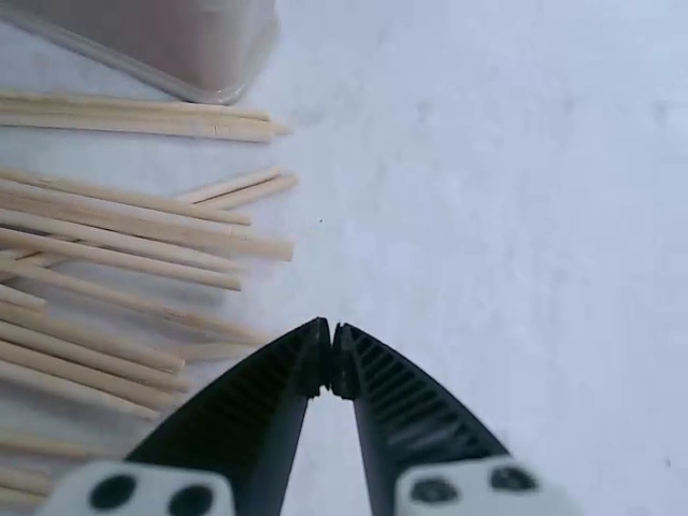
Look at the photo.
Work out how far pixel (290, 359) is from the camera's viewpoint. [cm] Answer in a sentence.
Along the camera's viewing axis, pixel (290, 359) is 11.7cm out.
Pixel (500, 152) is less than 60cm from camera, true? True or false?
true
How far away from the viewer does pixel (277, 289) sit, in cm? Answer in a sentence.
Along the camera's viewing axis, pixel (277, 289) is 19.7cm out.
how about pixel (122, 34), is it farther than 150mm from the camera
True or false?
true
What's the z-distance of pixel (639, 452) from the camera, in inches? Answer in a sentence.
Relative to the camera, pixel (639, 452) sits at a depth of 8.4in.
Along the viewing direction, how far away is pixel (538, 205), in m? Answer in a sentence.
The range from the camera to pixel (538, 205) is 0.250m.
